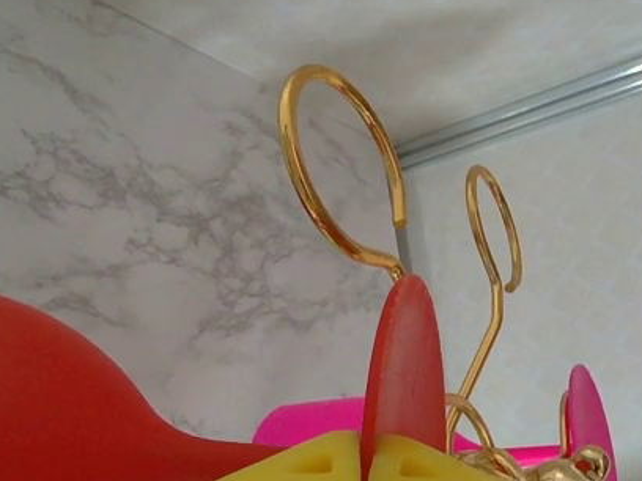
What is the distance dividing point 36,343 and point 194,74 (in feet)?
1.582

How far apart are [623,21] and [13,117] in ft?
1.878

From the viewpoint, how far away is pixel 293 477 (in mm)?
75

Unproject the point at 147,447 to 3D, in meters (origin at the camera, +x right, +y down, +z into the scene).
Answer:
(-0.036, 0.043, 0.129)

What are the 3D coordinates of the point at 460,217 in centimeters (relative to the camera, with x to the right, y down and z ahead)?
(19.5, -3.1, 85.2)

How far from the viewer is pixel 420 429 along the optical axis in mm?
110

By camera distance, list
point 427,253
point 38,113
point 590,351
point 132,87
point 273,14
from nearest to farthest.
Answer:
1. point 38,113
2. point 132,87
3. point 273,14
4. point 590,351
5. point 427,253

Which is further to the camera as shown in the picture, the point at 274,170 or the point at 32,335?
the point at 274,170

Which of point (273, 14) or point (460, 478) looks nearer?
point (460, 478)

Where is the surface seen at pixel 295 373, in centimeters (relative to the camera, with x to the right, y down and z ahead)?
(-2.5, 12.9, 59.3)

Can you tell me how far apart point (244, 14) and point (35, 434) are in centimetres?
48.5

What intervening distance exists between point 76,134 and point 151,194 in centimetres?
7.2

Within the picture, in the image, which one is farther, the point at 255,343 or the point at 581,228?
the point at 581,228

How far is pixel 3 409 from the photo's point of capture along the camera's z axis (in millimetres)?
125

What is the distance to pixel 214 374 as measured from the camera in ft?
1.669

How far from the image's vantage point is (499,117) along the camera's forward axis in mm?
808

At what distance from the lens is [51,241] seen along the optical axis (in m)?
0.421

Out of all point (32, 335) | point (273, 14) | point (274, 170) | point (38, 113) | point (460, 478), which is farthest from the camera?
point (274, 170)

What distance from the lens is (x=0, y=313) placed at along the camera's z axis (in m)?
0.141

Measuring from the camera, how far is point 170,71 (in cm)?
56.0

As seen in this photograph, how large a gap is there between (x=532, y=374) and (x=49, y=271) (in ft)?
1.941

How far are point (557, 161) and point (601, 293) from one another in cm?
17.9

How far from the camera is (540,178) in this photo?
79.2 cm
